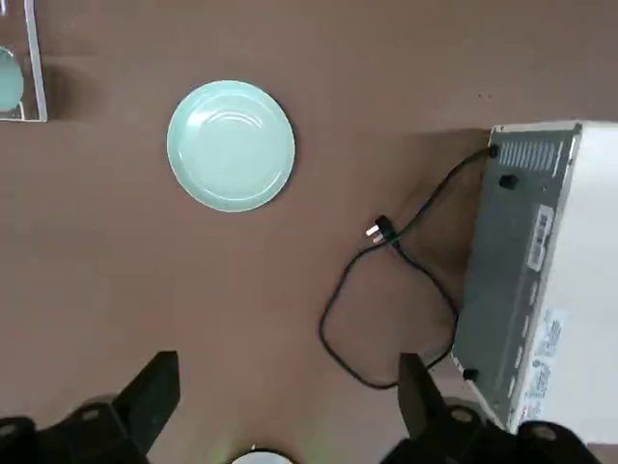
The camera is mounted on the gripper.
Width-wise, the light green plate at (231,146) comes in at 19 centimeters.
